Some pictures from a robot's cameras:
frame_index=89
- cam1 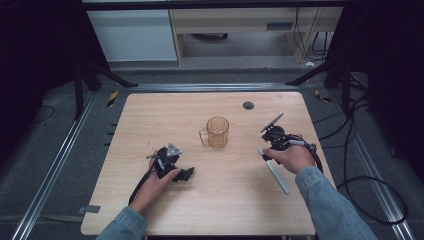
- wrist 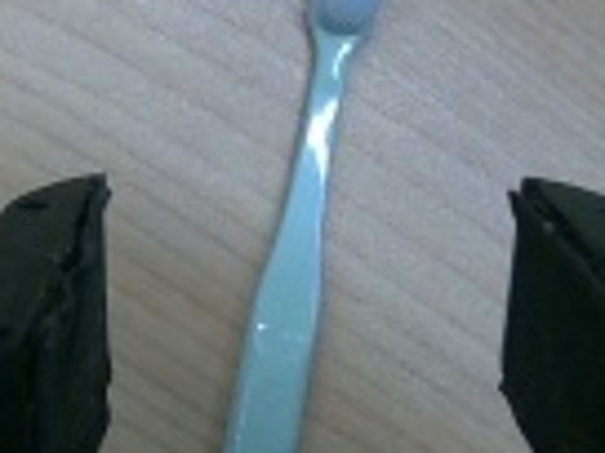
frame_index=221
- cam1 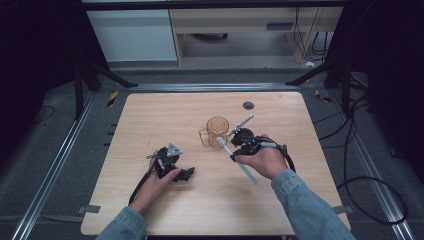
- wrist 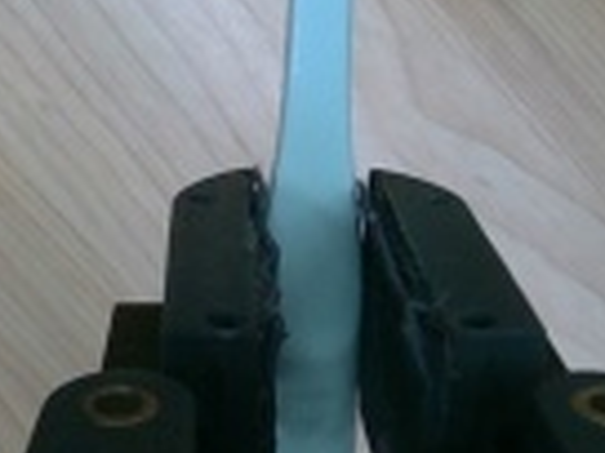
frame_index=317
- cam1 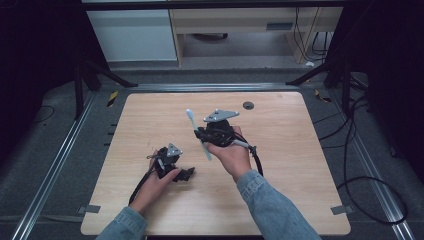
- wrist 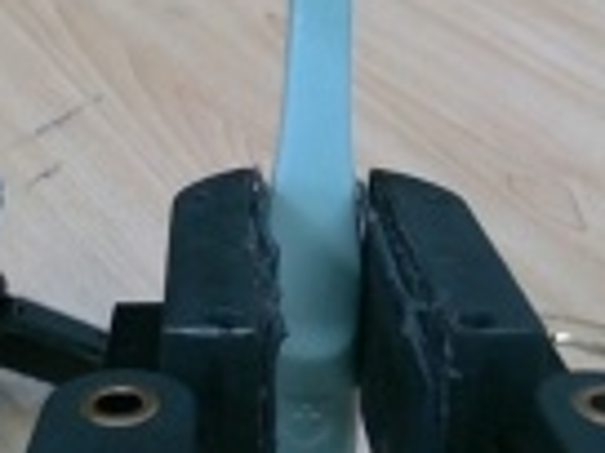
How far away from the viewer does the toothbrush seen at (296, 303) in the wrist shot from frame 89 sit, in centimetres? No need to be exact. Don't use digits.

Seventeen centimetres

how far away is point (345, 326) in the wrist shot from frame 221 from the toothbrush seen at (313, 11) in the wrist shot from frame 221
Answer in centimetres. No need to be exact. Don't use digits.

Three centimetres

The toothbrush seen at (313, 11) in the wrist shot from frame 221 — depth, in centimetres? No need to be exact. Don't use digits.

Eleven centimetres

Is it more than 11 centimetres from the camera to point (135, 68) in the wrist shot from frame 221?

Yes

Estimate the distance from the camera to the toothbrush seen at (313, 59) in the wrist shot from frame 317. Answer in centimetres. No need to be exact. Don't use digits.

Ten centimetres

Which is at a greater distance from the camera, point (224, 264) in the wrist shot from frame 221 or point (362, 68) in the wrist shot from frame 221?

Point (362, 68) in the wrist shot from frame 221

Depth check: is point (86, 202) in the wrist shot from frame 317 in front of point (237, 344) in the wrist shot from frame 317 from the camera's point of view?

No

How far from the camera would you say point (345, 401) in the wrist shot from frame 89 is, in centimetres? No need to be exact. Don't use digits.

Eighteen centimetres

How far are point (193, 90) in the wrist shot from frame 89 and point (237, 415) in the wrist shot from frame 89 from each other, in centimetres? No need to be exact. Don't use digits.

Six centimetres

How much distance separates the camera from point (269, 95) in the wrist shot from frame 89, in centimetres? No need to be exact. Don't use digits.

Seventeen centimetres

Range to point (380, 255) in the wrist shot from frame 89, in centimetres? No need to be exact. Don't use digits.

Eighteen centimetres

